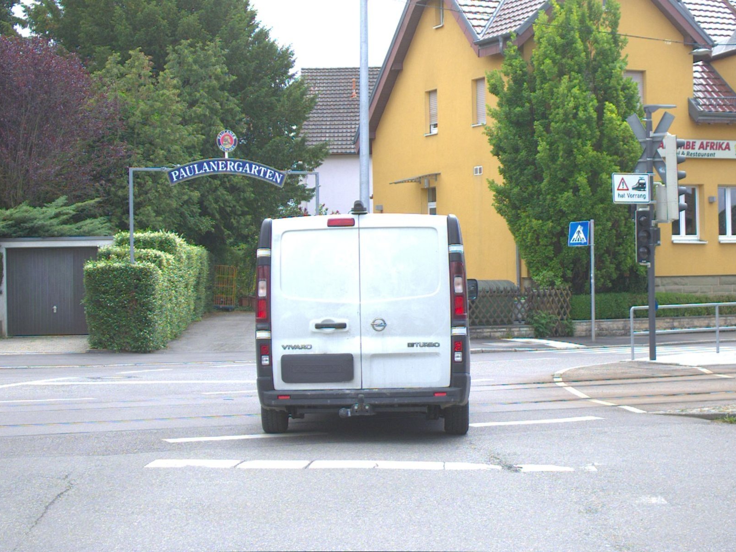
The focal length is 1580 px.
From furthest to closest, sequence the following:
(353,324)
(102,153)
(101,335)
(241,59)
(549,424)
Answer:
(241,59)
(102,153)
(101,335)
(549,424)
(353,324)

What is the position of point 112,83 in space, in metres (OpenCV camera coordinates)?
(-7.27, -5.43, 44.62)

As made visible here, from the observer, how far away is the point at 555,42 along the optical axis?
132ft

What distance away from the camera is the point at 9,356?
32.4 m

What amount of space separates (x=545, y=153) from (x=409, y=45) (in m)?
8.51

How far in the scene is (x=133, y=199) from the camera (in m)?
46.9

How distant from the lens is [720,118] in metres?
43.7

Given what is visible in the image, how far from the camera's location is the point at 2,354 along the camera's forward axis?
33.3m

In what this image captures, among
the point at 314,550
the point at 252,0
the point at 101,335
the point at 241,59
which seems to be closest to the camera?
the point at 314,550

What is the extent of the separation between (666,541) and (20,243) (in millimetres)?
31980

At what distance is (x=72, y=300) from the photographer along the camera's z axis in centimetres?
3915

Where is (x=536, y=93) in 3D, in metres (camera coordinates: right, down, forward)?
(4.34, -4.68, 40.77)

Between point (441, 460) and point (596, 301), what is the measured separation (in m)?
28.5

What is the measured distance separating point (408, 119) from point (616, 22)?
369 inches

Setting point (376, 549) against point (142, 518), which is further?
point (142, 518)

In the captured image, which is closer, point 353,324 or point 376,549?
point 376,549

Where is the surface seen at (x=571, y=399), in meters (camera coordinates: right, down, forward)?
(2.44, 1.47, 18.98)

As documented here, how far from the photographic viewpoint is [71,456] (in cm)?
1264

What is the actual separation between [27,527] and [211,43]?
43.6 m

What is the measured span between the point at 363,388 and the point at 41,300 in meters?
27.4

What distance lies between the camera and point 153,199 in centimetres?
4597

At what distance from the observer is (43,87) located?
4190cm

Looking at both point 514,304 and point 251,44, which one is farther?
point 251,44
